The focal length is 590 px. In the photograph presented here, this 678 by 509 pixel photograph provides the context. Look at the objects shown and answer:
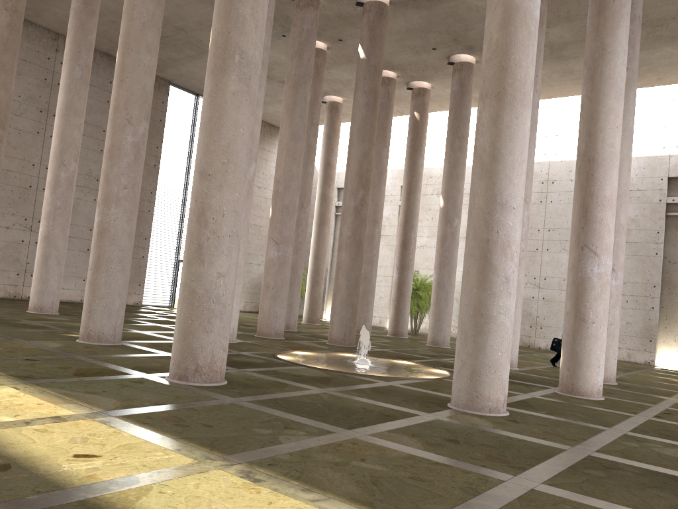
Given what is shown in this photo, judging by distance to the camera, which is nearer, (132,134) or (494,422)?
(494,422)

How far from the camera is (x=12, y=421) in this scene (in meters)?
5.38

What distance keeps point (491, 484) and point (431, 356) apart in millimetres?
11603

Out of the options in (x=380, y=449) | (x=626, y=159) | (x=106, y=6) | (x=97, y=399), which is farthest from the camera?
(x=106, y=6)

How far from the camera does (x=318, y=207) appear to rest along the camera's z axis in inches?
1057

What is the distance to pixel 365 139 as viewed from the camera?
17280 millimetres

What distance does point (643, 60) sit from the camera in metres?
20.1

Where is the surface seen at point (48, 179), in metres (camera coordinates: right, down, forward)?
(-8.64, -2.21, 17.43)

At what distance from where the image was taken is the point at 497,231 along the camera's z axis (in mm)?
8441

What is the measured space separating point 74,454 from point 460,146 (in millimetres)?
18438

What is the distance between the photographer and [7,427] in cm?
517

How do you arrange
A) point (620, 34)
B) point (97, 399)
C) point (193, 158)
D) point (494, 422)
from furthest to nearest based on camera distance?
point (193, 158), point (620, 34), point (494, 422), point (97, 399)

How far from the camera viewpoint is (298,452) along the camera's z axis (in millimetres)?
5330

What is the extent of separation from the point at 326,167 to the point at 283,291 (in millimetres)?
11089

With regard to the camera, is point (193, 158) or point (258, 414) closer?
point (258, 414)

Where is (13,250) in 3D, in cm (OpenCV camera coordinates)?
(-1226, -14, 2213)

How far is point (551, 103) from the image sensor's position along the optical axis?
26.3 m

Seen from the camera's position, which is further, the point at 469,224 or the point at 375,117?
the point at 375,117

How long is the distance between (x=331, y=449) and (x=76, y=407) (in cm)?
276

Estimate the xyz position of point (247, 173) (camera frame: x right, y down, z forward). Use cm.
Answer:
(-137, -121, 876)

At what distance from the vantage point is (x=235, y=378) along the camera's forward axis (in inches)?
361

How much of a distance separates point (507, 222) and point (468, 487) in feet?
14.9

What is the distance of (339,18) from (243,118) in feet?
40.6
